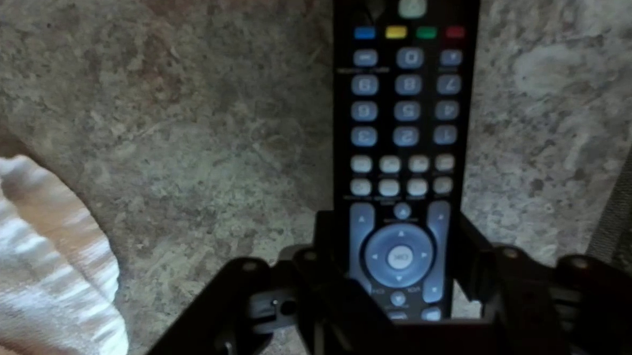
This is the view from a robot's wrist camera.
- distance the black remote at (407, 148) to the surface at (599, 90): 3 inches
- range to the surface at (265, 40): 6 inches
- the black remote at (407, 148) depth (from camera): 5 inches
